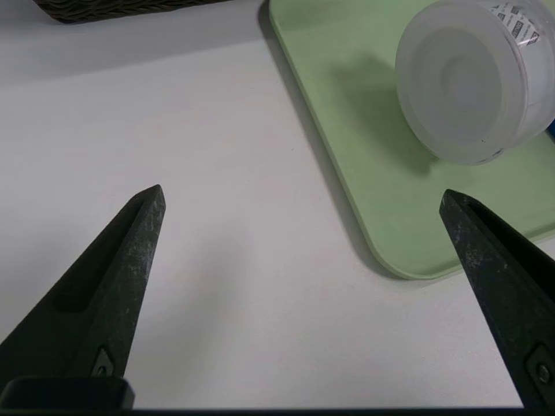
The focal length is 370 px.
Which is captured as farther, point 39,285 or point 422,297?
point 422,297

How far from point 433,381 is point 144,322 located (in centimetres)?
17.8

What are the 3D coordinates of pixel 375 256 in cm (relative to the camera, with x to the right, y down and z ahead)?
(6.4, 3.2, 24.6)

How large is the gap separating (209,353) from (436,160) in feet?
0.697

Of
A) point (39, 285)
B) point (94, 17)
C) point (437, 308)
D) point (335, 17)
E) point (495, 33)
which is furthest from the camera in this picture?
point (335, 17)

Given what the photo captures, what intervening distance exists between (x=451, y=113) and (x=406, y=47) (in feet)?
0.181

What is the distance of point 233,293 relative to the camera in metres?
0.232

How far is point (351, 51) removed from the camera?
315 millimetres

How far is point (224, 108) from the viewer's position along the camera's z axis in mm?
281

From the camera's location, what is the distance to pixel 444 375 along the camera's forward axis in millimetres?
229

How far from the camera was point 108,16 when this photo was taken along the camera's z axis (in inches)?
11.69

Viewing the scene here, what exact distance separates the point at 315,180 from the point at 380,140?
0.063m

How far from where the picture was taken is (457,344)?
0.777 feet

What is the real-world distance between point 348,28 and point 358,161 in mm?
132

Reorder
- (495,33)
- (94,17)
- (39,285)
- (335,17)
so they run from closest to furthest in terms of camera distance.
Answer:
(495,33), (39,285), (94,17), (335,17)

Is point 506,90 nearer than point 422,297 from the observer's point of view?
Yes

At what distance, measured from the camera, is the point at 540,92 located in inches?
8.05

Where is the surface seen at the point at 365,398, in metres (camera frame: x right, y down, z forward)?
(0.052, 0.112, 0.218)

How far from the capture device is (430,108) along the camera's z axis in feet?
0.861

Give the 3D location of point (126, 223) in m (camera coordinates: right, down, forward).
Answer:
(-0.041, 0.004, 0.101)

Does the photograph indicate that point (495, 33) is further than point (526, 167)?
No

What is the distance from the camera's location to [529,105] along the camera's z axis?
203mm

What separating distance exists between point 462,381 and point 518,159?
176 mm
